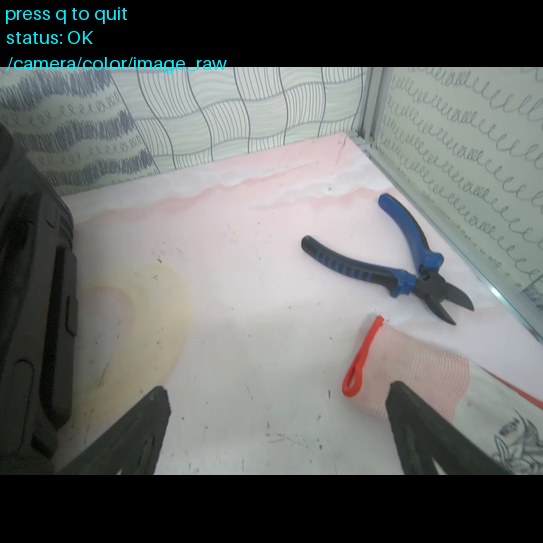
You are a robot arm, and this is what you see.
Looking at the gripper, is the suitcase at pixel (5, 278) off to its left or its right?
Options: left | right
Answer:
left
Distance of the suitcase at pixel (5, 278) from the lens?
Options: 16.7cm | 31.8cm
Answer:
16.7cm
